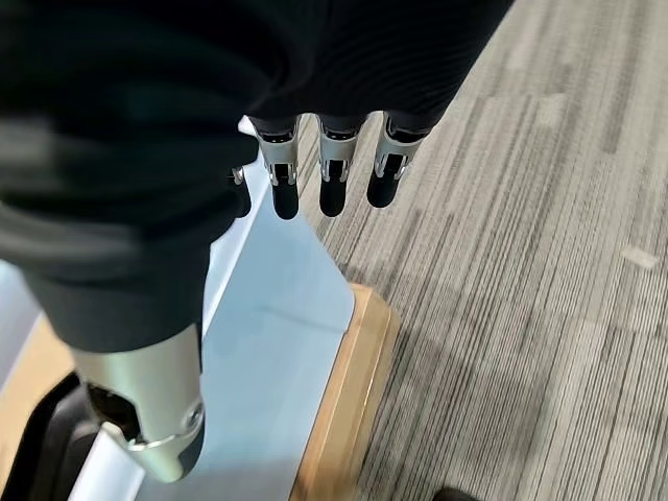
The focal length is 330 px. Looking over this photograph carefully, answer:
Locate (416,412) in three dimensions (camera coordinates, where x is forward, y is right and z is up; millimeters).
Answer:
(550, 164, -243)

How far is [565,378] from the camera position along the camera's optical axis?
0.482 meters

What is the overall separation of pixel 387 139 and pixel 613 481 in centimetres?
56.6

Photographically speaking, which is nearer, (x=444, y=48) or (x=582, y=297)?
(x=444, y=48)

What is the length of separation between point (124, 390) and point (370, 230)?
674 mm

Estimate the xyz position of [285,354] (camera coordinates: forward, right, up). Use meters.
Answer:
(0.336, -0.034, -0.090)

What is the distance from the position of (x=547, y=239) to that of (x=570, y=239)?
31 mm

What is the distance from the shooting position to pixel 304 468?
0.410 m

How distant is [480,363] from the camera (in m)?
0.535

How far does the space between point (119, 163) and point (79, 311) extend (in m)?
0.027

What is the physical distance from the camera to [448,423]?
0.525 metres

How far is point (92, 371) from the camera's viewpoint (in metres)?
0.064

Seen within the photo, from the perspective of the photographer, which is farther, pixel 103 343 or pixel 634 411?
pixel 634 411

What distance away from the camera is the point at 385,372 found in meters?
0.577

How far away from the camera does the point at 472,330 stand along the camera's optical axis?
55.8 cm

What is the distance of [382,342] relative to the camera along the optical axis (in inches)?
20.72

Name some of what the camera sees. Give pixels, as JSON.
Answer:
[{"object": "wooden board", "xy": [344, 408]}]

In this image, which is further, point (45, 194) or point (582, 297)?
point (582, 297)
